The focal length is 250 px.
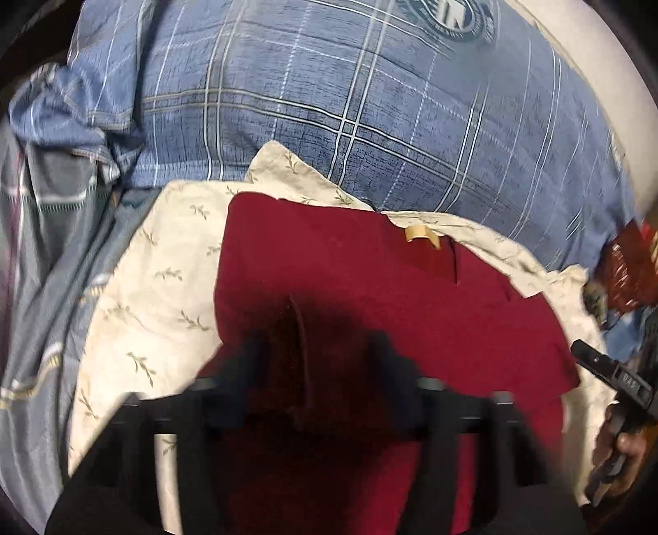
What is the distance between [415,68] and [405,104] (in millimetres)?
50

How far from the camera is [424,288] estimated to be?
18.7 centimetres

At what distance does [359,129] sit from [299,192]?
96 mm

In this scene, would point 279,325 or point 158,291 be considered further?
point 158,291

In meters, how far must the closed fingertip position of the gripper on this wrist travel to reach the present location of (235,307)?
0.05

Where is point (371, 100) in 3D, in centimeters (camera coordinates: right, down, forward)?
(5.7, -17.9, 22.1)

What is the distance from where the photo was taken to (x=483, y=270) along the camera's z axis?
0.27 meters

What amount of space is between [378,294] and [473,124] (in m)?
0.26

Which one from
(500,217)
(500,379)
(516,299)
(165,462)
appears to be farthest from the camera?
(500,217)

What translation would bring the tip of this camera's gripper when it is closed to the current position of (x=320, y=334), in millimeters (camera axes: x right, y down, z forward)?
(2, 0, 1)

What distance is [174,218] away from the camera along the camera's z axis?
0.21m

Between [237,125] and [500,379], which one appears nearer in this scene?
[500,379]

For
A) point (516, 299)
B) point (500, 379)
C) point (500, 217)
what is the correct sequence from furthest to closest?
point (500, 217) → point (516, 299) → point (500, 379)

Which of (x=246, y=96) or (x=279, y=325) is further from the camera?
(x=246, y=96)

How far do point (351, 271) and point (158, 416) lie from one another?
14.1 cm

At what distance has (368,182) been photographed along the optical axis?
10.86 inches

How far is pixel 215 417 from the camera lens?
0.06m

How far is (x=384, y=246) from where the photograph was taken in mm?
225

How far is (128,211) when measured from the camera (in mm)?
184

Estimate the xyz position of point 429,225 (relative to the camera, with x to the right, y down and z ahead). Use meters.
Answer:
(0.141, -0.057, 0.296)

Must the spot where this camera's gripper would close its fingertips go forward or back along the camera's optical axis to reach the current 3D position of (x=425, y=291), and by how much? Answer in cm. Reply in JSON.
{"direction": "forward", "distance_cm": 5.4}

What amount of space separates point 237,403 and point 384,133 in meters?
0.28

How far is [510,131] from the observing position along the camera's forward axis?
0.23 metres

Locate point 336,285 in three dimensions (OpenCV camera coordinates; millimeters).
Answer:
(12, 9, 156)

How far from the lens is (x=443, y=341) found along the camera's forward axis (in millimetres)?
157

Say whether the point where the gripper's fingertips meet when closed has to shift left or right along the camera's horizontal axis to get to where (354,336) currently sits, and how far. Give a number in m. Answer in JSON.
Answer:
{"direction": "right", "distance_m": 0.020}

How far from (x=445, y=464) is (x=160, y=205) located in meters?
0.28
